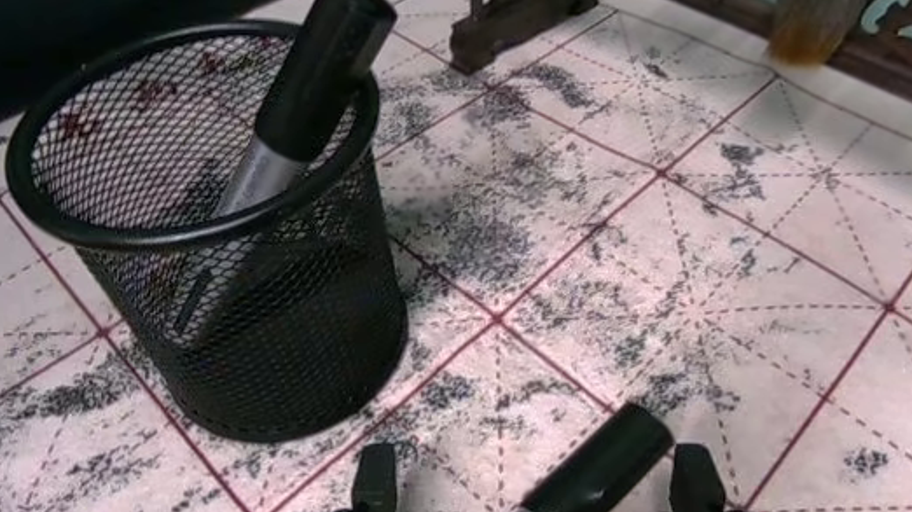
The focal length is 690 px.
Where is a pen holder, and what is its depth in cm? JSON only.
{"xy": [210, 250], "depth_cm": 15.6}
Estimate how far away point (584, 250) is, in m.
0.266
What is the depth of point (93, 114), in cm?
19.4
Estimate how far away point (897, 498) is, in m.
0.201
